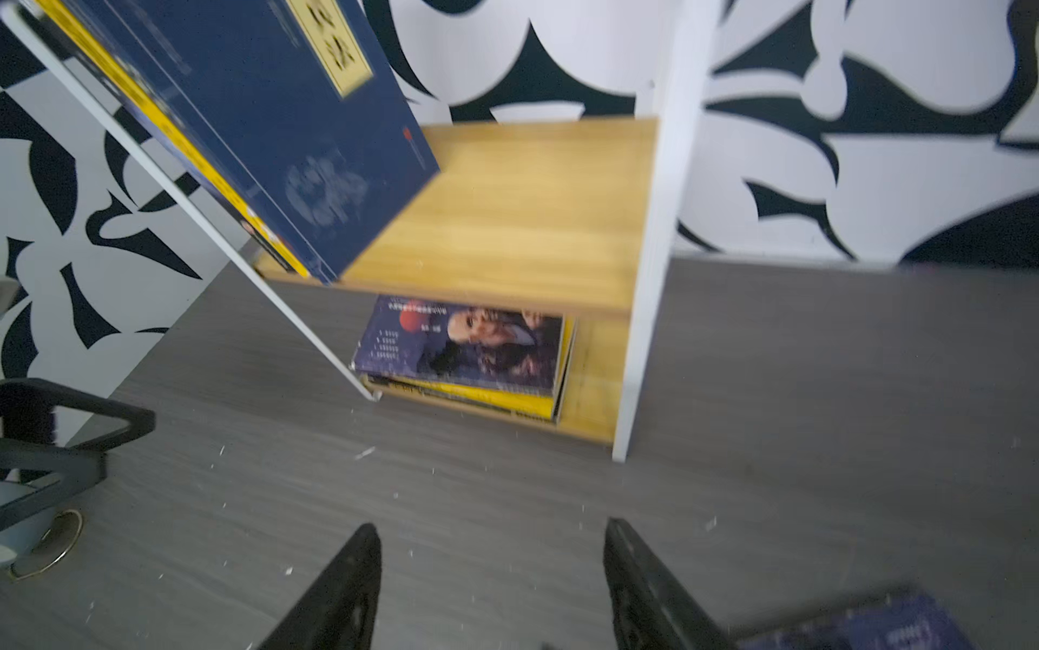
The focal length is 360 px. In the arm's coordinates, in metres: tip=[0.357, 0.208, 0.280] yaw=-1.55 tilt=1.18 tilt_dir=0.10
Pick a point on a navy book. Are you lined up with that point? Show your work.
Navy book: at (261, 86)
Spot straight below the gripper: (563, 623)
Offset right in the picture ≈ -0.125 m
Offset up in the picture ≈ 0.202 m
Picture right, in the arm's axes = (cos(yaw), sin(yaw)) = (cos(-1.55), sin(-1.55)) = (0.021, -1.000)
Picture up, in the arm's axes = (-sin(yaw), cos(yaw)) = (1.000, 0.021)
Move = offset right · picture right + offset up · picture up = -0.125 · (0.021, -1.000) + 0.202 · (1.000, 0.021) = (0.199, 0.129) m
New position = tip + move = (0.357, 0.208) + (0.199, 0.129) = (0.556, 0.337) m
Distance to move = √(0.199² + 0.129²) = 0.237 m
Lined up (within 0.02 m)? 0.237 ≥ 0.02, so no
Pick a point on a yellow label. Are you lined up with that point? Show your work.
Yellow label: at (337, 39)
Spot straight below the gripper: (563, 623)
Offset right in the picture ≈ -0.094 m
Offset up in the picture ≈ 0.254 m
Picture right, in the arm's axes = (cos(yaw), sin(yaw)) = (cos(-1.55), sin(-1.55)) = (0.021, -1.000)
Picture up, in the arm's axes = (-sin(yaw), cos(yaw)) = (1.000, 0.021)
Move = offset right · picture right + offset up · picture up = -0.094 · (0.021, -1.000) + 0.254 · (1.000, 0.021) = (0.252, 0.099) m
New position = tip + move = (0.357, 0.208) + (0.252, 0.099) = (0.609, 0.307) m
Distance to move = √(0.252² + 0.099²) = 0.271 m
Lined up (within 0.02 m)? 0.271 ≥ 0.02, so no
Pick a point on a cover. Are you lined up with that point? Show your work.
Cover: at (434, 342)
Spot straight below the gripper: (563, 623)
Offset right in the picture ≈ -0.101 m
Offset up in the picture ≈ 0.205 m
Picture right, in the arm's axes = (cos(yaw), sin(yaw)) = (cos(-1.55), sin(-1.55)) = (0.021, -1.000)
Picture up, in the arm's axes = (-sin(yaw), cos(yaw)) = (1.000, 0.021)
Move = offset right · picture right + offset up · picture up = -0.101 · (0.021, -1.000) + 0.205 · (1.000, 0.021) = (0.203, 0.105) m
New position = tip + move = (0.357, 0.208) + (0.203, 0.105) = (0.560, 0.313) m
Distance to move = √(0.203² + 0.105²) = 0.229 m
Lined up (within 0.02 m)? 0.229 ≥ 0.02, so no
